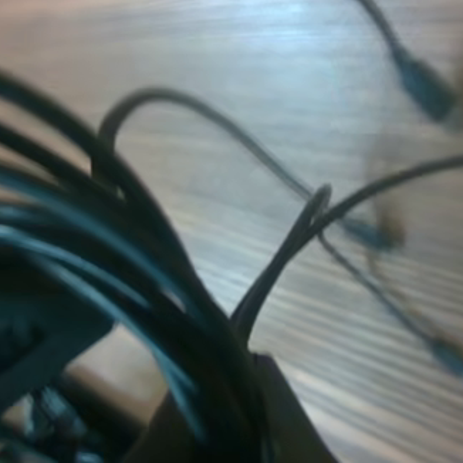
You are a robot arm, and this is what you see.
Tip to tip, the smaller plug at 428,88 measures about 39 millimeters.
